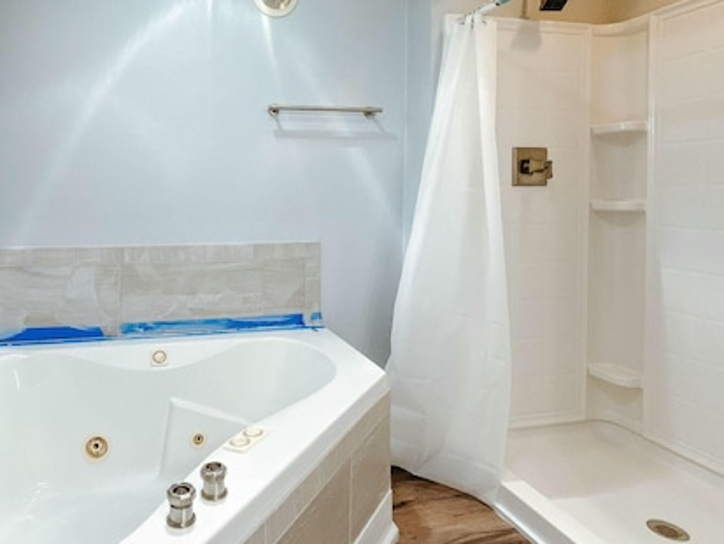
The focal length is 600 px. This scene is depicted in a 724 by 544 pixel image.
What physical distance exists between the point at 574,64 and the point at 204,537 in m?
2.42

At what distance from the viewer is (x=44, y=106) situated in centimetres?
228

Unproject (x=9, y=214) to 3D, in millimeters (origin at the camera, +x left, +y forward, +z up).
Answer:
(1308, 2303, 219)

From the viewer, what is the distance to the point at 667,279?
2.42 metres

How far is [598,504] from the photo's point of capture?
2.17 metres

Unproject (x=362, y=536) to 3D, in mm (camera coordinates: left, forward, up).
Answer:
(-4, 1782, -741)

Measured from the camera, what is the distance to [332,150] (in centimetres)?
253

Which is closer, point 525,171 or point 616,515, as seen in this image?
point 616,515

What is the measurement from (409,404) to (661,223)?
127 centimetres

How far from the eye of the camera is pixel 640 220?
255cm

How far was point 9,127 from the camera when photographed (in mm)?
2261

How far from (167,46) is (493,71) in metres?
1.27

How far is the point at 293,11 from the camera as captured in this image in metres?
2.42

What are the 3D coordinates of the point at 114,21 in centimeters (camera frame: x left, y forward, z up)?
(94, 229, 96)

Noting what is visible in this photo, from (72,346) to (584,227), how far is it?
2170mm

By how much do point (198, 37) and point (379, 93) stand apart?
766 mm

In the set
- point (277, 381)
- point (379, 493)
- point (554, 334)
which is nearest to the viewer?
point (379, 493)

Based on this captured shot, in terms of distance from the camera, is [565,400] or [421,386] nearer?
[421,386]

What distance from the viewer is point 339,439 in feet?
5.22

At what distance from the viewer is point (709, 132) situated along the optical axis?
2.18m

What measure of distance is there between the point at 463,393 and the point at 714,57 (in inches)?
61.8

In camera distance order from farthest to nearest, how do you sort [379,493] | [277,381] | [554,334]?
[554,334] > [277,381] > [379,493]

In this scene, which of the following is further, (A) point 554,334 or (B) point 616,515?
(A) point 554,334
